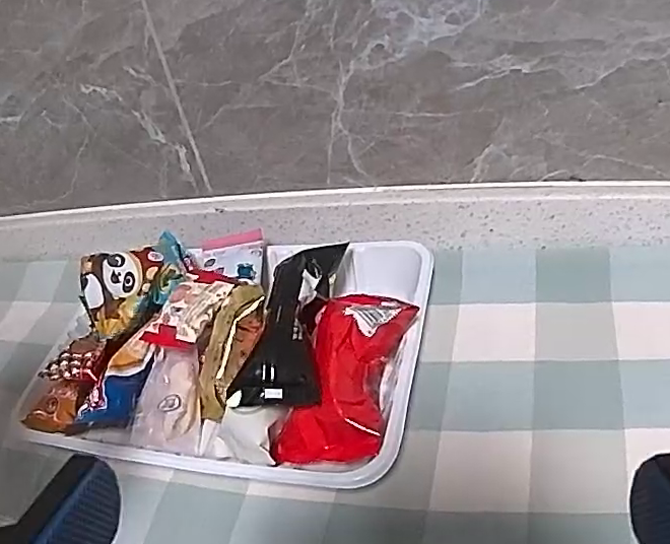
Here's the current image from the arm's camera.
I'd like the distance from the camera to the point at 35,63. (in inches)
17.7
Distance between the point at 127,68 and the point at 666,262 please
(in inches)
16.5
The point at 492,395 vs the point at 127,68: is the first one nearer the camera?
yep
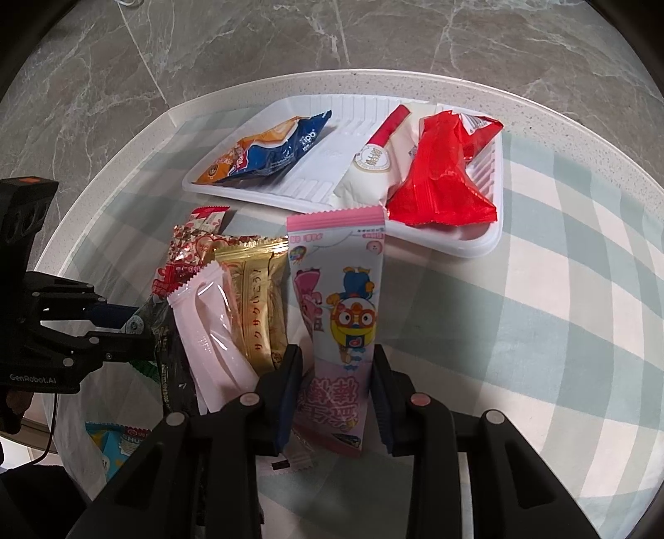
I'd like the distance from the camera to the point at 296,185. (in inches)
8.2
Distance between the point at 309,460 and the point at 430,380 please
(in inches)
2.9
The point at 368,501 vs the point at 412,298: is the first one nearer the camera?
yep
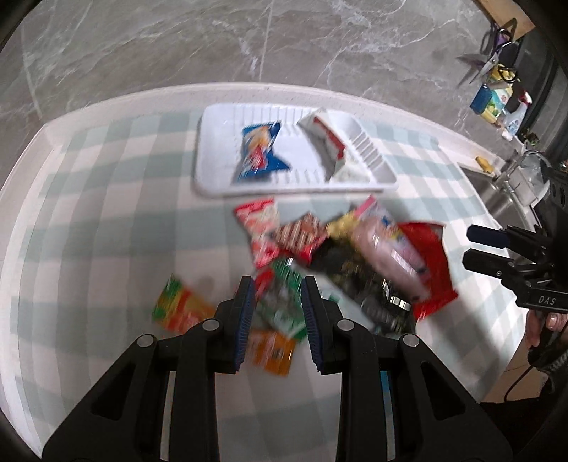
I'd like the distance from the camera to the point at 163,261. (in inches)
8.5
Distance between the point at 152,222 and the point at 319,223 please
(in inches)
8.1
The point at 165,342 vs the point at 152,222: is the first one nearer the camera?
yep
